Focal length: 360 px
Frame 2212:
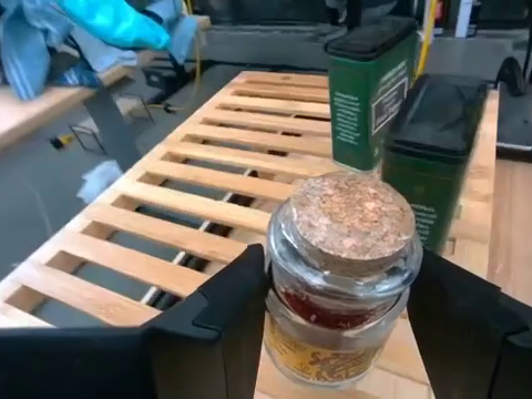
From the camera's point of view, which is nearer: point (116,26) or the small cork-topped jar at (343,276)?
small cork-topped jar at (343,276)
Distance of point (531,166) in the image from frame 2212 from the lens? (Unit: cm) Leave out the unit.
44.7
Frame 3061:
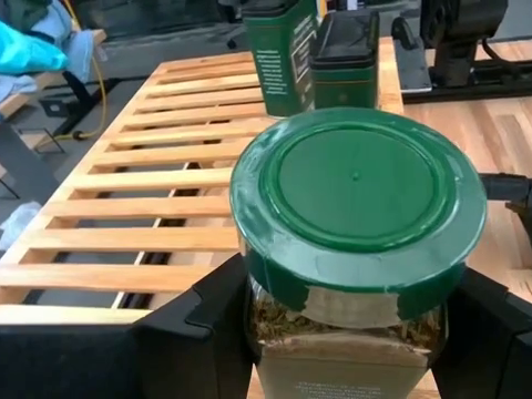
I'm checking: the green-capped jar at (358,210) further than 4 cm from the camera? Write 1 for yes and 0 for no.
1
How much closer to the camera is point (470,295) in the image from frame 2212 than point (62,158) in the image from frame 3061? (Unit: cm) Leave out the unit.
223.5
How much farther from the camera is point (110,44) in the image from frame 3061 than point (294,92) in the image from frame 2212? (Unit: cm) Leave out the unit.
327.6
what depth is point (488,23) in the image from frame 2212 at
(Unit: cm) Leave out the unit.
268.7
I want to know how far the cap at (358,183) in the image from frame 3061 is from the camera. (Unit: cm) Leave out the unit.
6.5
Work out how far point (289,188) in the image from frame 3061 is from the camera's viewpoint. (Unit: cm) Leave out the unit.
6.6
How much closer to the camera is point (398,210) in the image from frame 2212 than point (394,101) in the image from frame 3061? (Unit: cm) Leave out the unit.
17.5
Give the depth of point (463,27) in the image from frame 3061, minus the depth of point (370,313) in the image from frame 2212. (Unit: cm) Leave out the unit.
35.5
